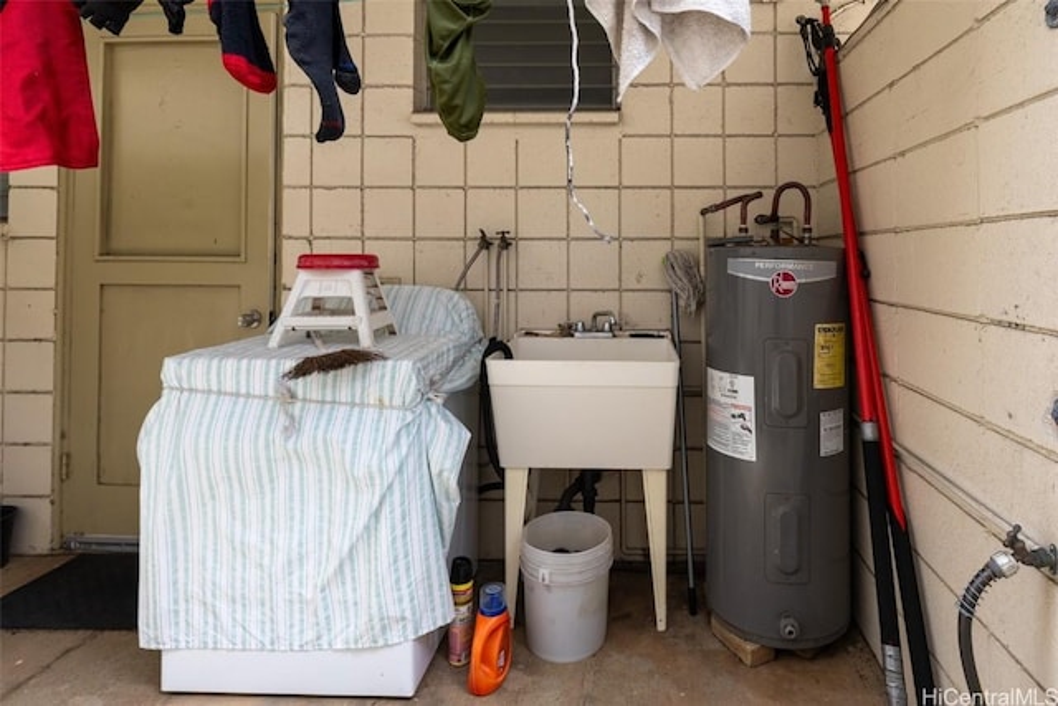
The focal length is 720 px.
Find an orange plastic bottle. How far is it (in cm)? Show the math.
Location: (490, 642)
Edges: (485, 695), (495, 582)
Apparent size = √((495 - 485)² + (695 - 582)²) = 113 px
True size ≈ 30.8 cm
Distance from the camera = focal length · true size / apparent size = 720 · 30.8 / 113 = 196.2 cm
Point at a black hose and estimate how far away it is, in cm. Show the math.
Location: (969, 629)
Edges: (974, 703), (986, 564)
Apparent size = √((986 - 974)² + (703 - 564)²) = 140 px
True size ≈ 27.6 cm
Distance from the camera = focal length · true size / apparent size = 720 · 27.6 / 140 = 141.9 cm
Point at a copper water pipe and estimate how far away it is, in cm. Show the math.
Location: (776, 212)
Edges: (789, 182), (804, 243)
Apparent size = √((804 - 789)² + (243 - 182)²) = 63 px
True size ≈ 20.9 cm
Distance from the camera = focal length · true size / apparent size = 720 · 20.9 / 63 = 238.9 cm
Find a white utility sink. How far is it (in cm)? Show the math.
Location: (586, 425)
Edges: (572, 339), (658, 627)
Apparent size = √((658 - 572)² + (627 - 339)²) = 301 px
True size ≈ 87.8 cm
Distance from the camera = focal length · true size / apparent size = 720 · 87.8 / 301 = 210.0 cm
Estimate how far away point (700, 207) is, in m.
2.623
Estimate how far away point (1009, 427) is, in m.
1.500
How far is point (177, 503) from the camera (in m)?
1.842
